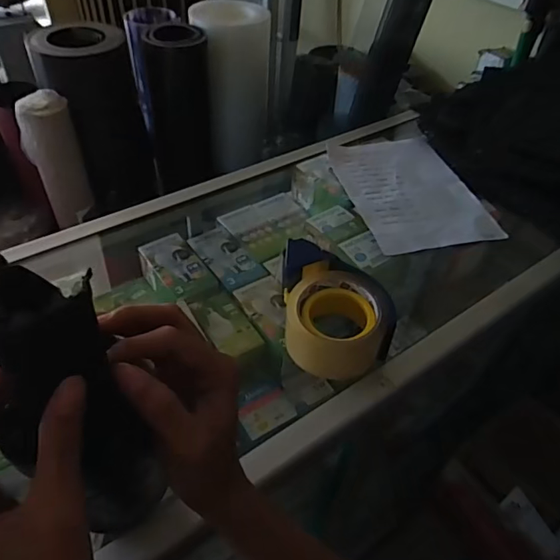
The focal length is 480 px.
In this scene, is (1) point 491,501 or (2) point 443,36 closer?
(1) point 491,501

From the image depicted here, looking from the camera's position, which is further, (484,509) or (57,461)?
(484,509)

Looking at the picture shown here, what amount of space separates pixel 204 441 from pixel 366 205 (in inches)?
19.79

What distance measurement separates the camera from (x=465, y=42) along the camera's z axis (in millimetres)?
1357

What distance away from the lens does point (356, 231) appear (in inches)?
25.25

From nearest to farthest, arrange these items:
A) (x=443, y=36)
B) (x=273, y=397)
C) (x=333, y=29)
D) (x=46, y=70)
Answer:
(x=273, y=397) → (x=46, y=70) → (x=443, y=36) → (x=333, y=29)

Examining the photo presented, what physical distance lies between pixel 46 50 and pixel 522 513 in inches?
58.52

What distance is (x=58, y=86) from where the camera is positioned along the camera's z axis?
1.259 meters

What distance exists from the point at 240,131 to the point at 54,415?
153.2cm

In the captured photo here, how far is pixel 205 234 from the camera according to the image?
0.715 meters

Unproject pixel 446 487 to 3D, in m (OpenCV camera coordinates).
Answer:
(0.326, 0.405, 0.941)

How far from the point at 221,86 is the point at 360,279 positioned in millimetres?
1251

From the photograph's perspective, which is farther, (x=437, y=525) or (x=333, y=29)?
(x=333, y=29)

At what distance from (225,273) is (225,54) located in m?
1.079

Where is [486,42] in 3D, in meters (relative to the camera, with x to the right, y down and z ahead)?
(0.566, -0.649, 1.318)

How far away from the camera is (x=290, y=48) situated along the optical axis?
1930 millimetres

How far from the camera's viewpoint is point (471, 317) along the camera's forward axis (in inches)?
21.00

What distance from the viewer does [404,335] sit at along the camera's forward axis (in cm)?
70.2

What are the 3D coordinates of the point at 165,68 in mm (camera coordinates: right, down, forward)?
(-315, -582, 1323)

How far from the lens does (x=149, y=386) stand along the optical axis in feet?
0.737

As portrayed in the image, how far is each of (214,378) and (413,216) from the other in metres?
0.480

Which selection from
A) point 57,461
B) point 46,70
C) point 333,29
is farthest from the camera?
point 333,29

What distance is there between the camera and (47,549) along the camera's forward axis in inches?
7.36
